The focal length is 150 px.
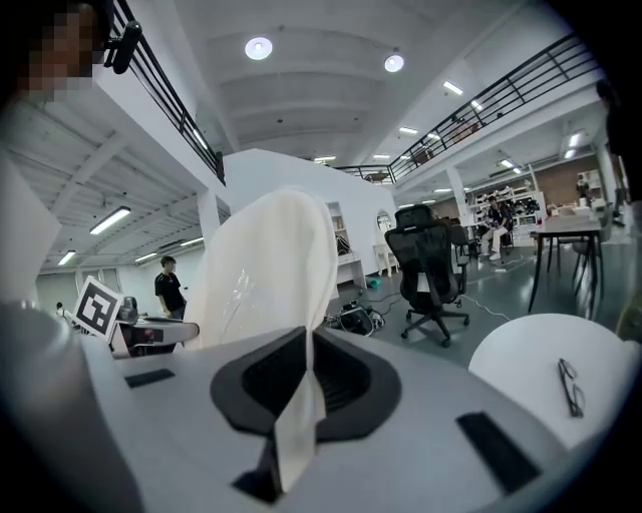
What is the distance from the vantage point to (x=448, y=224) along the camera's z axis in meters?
0.755

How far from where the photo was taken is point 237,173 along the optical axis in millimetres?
2843

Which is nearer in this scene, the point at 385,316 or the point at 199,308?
the point at 199,308

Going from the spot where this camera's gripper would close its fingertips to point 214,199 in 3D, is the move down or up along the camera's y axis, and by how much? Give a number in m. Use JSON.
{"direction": "up", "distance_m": 0.976}

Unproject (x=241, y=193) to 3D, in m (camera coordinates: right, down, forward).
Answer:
(-1.525, -1.298, 2.877)

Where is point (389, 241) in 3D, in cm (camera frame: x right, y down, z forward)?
(61.4, -11.0, 114.8)

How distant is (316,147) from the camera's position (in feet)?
20.581

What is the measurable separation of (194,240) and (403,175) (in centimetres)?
745.9

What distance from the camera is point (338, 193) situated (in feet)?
10.547

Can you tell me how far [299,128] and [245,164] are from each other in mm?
3766

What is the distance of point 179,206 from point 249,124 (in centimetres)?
403.2

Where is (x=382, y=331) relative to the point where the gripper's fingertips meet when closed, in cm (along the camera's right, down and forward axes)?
(71.4, 72.6, 127.5)

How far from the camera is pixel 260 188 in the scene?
293.3cm

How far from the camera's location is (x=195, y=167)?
1.605 m

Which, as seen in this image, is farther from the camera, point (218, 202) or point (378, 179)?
point (378, 179)

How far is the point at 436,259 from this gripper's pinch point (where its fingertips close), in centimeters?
117.3

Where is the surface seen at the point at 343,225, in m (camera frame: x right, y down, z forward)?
(0.616, -0.616, 3.079)

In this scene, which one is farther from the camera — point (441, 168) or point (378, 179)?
point (378, 179)

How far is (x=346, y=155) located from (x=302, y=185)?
19.091ft

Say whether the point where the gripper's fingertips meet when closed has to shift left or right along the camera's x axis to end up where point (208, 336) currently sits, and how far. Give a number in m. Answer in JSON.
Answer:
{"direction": "left", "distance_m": 0.136}

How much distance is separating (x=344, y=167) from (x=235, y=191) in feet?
12.917

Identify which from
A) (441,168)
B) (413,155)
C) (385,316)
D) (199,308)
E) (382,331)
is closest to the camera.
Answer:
(199,308)

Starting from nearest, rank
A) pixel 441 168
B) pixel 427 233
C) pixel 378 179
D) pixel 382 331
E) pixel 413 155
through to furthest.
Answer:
pixel 427 233 → pixel 382 331 → pixel 441 168 → pixel 413 155 → pixel 378 179

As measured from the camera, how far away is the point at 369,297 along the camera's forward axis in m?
2.333

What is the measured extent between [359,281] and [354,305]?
3.188ft

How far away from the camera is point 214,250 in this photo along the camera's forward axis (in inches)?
7.65

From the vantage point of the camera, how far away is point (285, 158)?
3032 mm
